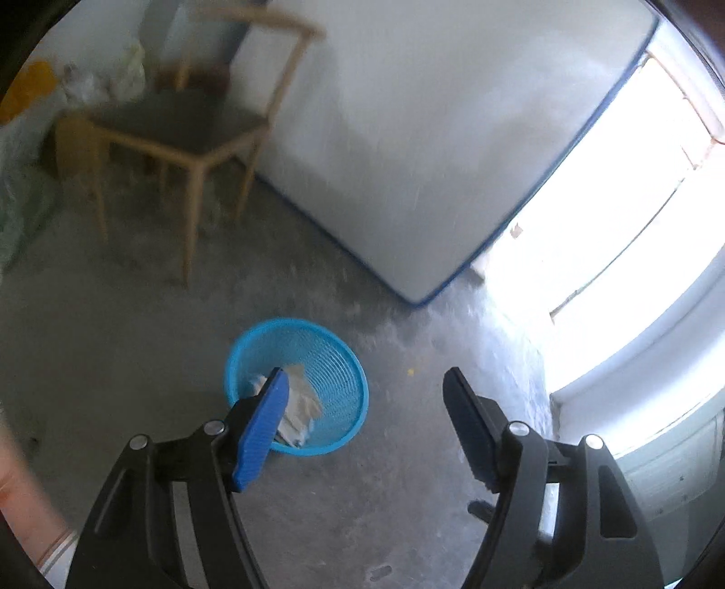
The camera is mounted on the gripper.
Input: Estimate how far pixel (517,237) lies from pixel (422,495) in the physical scene. [inches] Return JSON.
Output: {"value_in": 111.6}
Input: Estimate how far pixel (272,485) lies from pixel (393,381) in the physical scene. [inches] Return JSON.
Output: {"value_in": 18.5}
Input: Estimate how far pixel (452,125) lies from pixel (462,325) in the physical scene. [inches] Return JSON.
Output: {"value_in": 32.7}
Input: Nearer to camera: pixel (517,237), or pixel (452,125)? Return JSON.
Output: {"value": "pixel (452,125)"}
Input: Would pixel (422,495) be farther from the viewpoint than pixel (462,325)? Return JSON.
Output: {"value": false}
